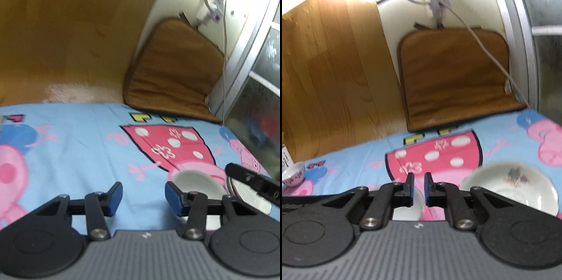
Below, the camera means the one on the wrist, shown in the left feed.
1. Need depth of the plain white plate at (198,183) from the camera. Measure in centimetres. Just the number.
19.7
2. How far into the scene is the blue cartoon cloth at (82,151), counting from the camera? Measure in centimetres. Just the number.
23.1
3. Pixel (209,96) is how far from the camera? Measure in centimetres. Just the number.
63.3
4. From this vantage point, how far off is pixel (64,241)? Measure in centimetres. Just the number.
4.9
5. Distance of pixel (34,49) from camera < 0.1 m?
Nope
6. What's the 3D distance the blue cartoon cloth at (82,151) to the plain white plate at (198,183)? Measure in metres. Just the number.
0.173
